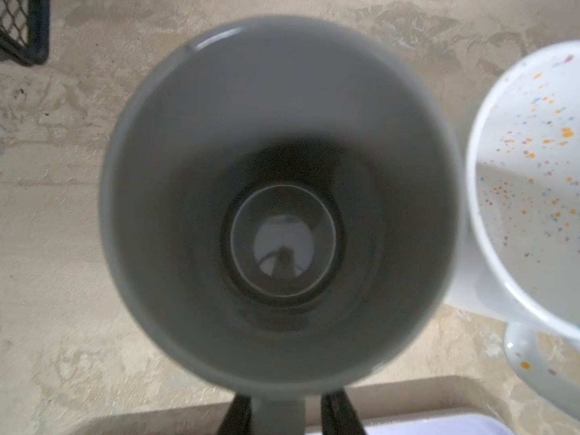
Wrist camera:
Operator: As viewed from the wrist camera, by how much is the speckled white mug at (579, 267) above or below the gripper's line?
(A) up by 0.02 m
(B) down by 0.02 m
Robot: (A)
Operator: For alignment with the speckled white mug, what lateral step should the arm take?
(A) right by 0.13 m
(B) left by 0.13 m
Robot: (A)
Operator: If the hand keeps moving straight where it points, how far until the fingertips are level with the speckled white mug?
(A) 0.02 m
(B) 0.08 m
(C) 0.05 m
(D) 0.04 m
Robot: (D)
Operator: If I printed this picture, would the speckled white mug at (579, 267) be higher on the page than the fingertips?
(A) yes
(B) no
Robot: (A)
